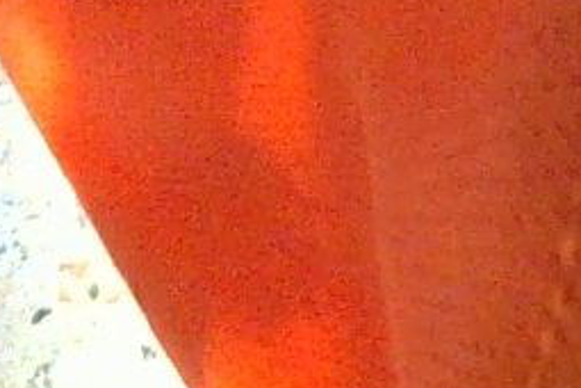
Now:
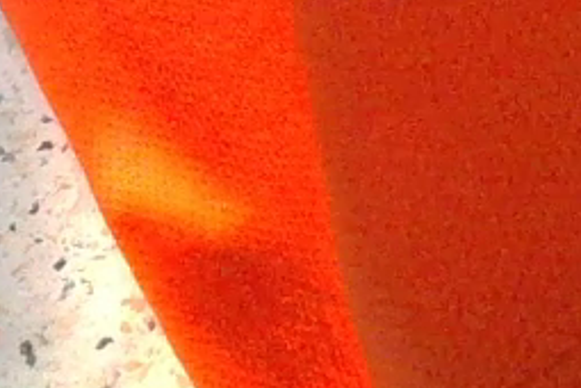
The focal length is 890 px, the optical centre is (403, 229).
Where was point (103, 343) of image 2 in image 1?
[40, 315]
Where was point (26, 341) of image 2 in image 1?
out of view
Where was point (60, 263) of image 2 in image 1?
out of view
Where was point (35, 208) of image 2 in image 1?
out of view
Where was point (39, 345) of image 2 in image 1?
out of view
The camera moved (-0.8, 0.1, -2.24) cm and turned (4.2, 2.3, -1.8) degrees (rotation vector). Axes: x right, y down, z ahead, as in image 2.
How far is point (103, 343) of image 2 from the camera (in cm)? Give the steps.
In image 1: (40, 315)
Lens distortion: small
Corrected for the turn = (40, 315) rotated by (-4.2, -2.3, 1.8) degrees = (-10, 371)
Shift in x = -10 - 103 = -113 px
Pixels from centre = -10 - 403 = -413 px
Depth = (focal length * move right - pixels from centre * move ahead) / shift = (890 * (-0.8) - (-413) * (-2.24)) / (-113) = (-712 - 925.12) / (-113) = -1637.12 / (-113) = 14.5 cm
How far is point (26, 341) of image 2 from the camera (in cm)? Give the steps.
In image 1: out of view, so can't triangulate
Estimated depth ~ 14.4 cm
